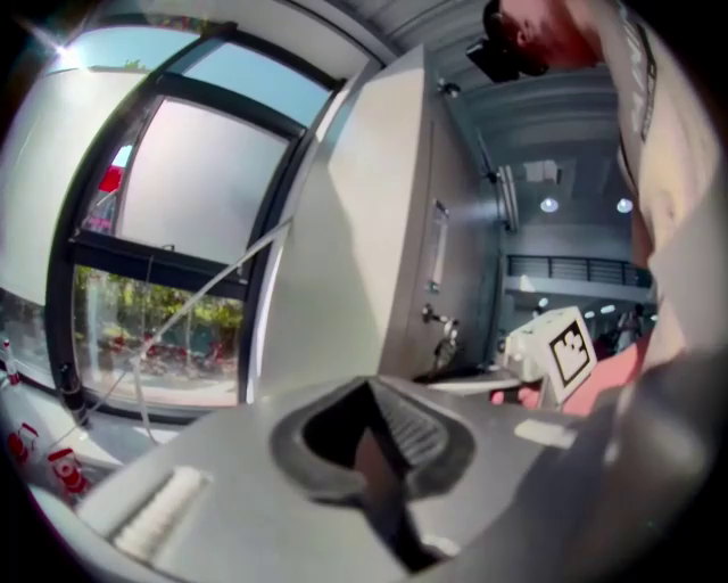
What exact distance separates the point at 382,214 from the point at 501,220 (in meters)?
0.747

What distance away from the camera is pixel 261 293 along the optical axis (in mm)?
615

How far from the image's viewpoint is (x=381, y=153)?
0.196 meters

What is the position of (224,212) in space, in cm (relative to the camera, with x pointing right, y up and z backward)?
(-61.3, 35.1, -58.6)

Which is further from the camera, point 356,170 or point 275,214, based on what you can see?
point 275,214

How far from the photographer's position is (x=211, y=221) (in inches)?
21.98

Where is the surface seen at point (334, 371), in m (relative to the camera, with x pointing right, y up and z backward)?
(-0.032, -0.085, -0.174)

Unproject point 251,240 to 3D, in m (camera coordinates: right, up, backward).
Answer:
(-0.488, 0.224, -0.647)

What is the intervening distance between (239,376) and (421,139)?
35.96 inches

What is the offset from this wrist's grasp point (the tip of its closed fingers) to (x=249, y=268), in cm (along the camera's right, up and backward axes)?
(-48.5, 15.5, -52.0)

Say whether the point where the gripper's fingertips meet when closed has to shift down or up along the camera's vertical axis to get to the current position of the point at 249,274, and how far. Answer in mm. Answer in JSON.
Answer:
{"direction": "up", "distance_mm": 127}

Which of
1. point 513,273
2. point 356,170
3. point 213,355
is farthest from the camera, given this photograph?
point 513,273

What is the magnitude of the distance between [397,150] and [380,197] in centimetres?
7.0

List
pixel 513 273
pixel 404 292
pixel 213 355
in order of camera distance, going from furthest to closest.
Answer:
pixel 513 273
pixel 213 355
pixel 404 292

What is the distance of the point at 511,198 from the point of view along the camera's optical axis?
381.0 centimetres

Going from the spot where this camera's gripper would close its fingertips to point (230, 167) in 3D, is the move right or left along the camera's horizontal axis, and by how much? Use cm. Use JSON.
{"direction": "left", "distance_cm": 62.3}

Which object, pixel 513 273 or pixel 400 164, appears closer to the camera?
pixel 400 164

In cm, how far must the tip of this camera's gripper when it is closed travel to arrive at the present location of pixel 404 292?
7.6

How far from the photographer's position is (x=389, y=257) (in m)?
0.152

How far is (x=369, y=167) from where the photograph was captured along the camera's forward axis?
209 mm

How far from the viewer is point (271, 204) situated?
67.1 cm

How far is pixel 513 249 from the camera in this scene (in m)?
4.883

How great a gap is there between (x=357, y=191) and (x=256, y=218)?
66.4 centimetres

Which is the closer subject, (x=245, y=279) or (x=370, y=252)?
(x=370, y=252)

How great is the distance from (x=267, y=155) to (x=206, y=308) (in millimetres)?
767

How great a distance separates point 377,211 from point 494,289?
0.584 m

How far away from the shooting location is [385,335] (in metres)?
0.141
